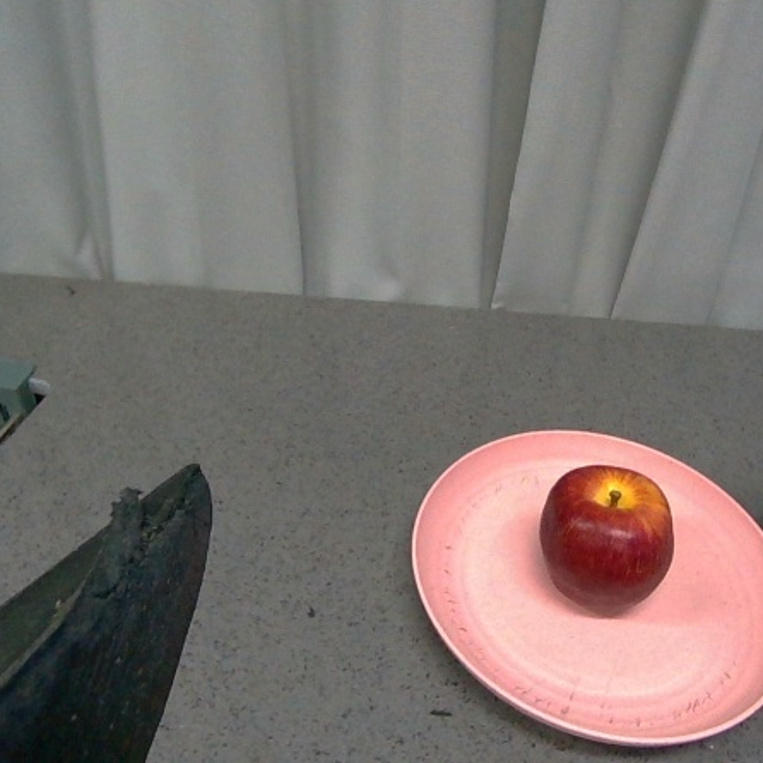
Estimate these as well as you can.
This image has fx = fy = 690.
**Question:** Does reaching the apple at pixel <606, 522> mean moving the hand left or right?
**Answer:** right

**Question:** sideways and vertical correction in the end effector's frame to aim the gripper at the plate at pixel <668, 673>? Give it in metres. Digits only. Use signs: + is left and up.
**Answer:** [-0.126, -0.272]

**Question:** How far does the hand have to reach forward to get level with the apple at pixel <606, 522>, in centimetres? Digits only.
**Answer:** 20.3

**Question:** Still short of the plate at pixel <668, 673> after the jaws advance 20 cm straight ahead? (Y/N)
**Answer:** N.

